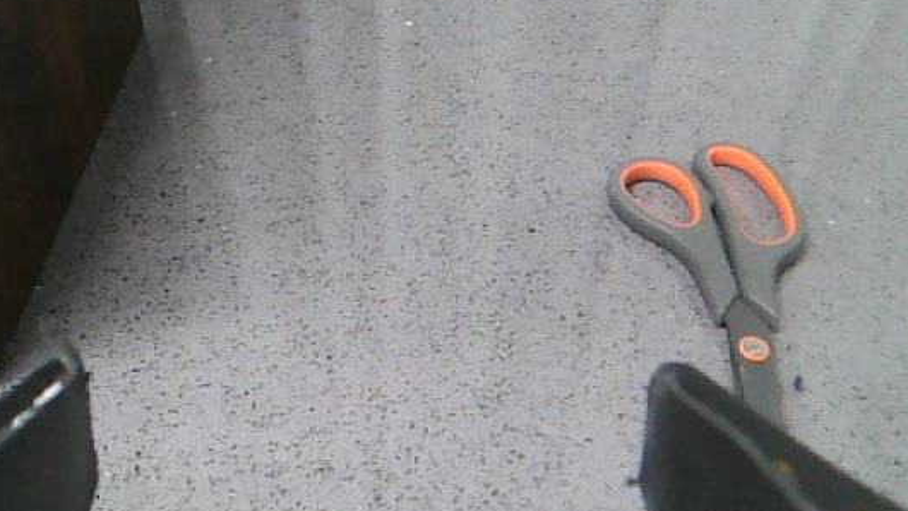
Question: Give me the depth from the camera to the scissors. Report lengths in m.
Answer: Around 0.337 m.

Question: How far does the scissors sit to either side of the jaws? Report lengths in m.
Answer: Right: 0.145 m.

